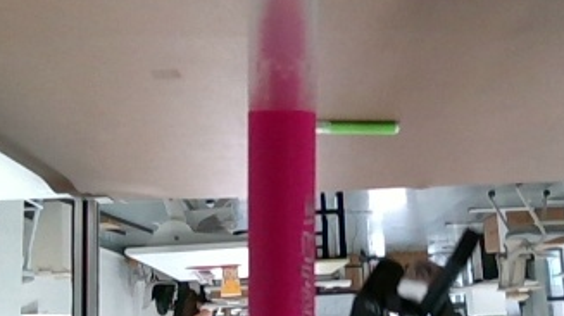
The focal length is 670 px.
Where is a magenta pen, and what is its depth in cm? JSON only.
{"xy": [282, 249], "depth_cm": 13.8}
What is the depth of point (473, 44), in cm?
65.8
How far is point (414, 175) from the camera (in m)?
1.253
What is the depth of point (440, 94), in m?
0.803
